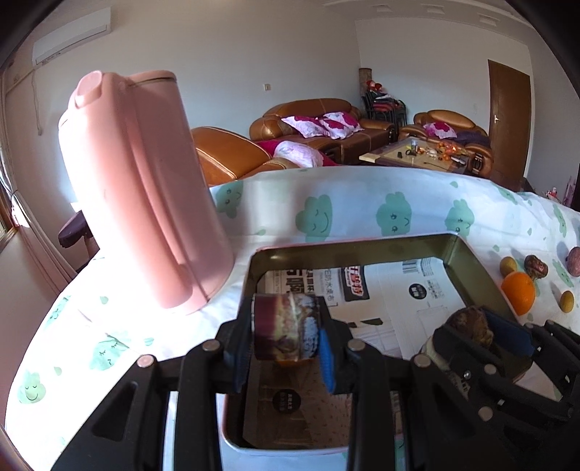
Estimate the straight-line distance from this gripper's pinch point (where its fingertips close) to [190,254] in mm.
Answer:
99

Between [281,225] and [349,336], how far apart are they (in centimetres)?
20.4

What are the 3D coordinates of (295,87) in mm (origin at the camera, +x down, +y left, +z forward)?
(-2197, -163, 2459)

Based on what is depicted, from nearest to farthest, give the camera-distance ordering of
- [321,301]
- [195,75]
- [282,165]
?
[321,301] < [282,165] < [195,75]

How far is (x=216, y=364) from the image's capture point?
0.071 m

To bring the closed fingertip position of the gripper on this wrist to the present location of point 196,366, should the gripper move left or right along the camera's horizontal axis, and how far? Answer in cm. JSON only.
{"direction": "left", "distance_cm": 3.0}

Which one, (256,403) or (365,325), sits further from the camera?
(365,325)

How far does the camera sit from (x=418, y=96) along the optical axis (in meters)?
2.748

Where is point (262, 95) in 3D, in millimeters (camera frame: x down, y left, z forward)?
(-1847, 256, 2222)

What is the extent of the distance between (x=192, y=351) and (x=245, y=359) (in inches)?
0.92

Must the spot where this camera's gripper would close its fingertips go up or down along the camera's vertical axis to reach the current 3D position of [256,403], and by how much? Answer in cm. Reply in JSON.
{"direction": "down", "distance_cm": 7.0}

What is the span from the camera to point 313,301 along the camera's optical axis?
0.101 metres

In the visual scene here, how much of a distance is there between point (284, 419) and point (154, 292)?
4.56 inches

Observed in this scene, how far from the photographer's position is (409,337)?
146mm

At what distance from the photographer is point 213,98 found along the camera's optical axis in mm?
1871

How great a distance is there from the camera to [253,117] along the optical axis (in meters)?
2.297

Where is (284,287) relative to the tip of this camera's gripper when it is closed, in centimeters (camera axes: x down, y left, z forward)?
(0.1, -0.1, 6.9)

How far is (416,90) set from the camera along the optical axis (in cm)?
271.4

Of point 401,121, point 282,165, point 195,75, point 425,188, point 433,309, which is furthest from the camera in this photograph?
point 401,121

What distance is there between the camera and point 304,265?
0.199 meters

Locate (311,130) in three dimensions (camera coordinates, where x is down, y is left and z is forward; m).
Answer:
(-1.210, -0.290, 2.043)

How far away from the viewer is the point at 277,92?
2.326 metres

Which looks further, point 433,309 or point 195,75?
point 195,75

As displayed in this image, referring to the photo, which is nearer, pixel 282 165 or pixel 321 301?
pixel 321 301

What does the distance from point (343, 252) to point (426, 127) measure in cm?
367.8

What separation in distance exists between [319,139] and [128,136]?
85.30 inches

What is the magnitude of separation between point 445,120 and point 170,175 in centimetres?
405.8
